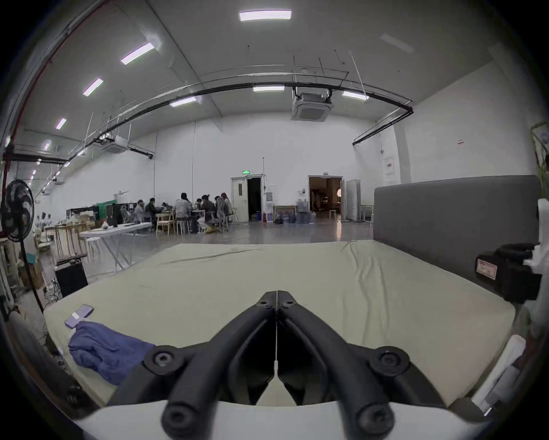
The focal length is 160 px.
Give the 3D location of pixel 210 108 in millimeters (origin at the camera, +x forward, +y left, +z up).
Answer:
(5191, 2596, 4483)

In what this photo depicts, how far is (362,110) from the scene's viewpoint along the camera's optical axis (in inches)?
229.61

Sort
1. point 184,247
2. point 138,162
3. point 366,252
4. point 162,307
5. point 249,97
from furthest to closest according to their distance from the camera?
point 138,162, point 249,97, point 184,247, point 366,252, point 162,307

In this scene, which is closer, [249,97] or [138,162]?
[249,97]

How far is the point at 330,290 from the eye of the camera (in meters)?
0.62

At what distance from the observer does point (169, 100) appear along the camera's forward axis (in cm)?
292.8

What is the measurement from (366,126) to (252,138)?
5.91 m

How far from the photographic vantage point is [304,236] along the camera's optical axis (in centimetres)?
425.1

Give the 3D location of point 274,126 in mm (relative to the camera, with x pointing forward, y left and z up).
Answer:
(6756, -2, 4372)

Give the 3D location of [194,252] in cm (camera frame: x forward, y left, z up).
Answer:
(117.4, 64.0, -25.3)

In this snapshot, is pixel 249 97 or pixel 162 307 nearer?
pixel 162 307

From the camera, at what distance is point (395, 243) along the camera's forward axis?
3.455 ft

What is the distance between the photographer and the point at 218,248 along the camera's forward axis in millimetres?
1296

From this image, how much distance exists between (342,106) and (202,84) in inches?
234.22

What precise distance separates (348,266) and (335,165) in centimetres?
718.1

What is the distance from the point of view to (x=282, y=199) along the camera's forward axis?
23.456ft

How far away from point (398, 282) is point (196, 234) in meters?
5.07

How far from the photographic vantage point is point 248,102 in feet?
18.94

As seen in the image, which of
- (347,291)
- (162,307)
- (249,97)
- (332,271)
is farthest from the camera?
(249,97)

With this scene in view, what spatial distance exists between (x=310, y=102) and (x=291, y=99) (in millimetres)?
3321

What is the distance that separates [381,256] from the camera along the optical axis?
93.6 cm

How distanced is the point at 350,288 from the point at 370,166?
8354 millimetres

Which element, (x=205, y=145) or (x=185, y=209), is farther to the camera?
(x=205, y=145)
